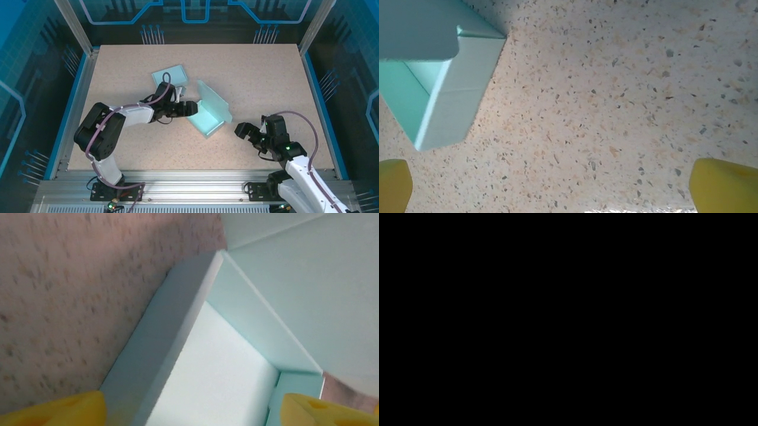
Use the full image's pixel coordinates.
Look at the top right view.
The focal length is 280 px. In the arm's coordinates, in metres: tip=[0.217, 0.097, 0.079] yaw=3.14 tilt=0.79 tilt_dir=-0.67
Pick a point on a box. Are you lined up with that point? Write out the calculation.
Box: at (451, 94)
Going straight down, the gripper lands at: (632, 132)
Error right in the picture ≈ -0.116 m
Error up in the picture ≈ 0.017 m
Picture right, in the arm's axes = (cos(yaw), sin(yaw)) = (cos(3.14), sin(3.14)) = (-1.000, 0.002)
Picture up, in the arm's axes = (-sin(yaw), cos(yaw)) = (-0.002, -1.000)
Move = error right × picture right + error up × picture up = -0.116 × (-1.000, 0.002) + 0.017 × (-0.002, -1.000) = (0.116, -0.017) m
New position = tip + move = (0.217, 0.097) + (0.116, -0.017) = (0.333, 0.080) m
Length of the move = √(0.116² + (-0.017)²) = 0.117 m
Lined up (within 0.02 m)? 0.117 ≥ 0.02, so no
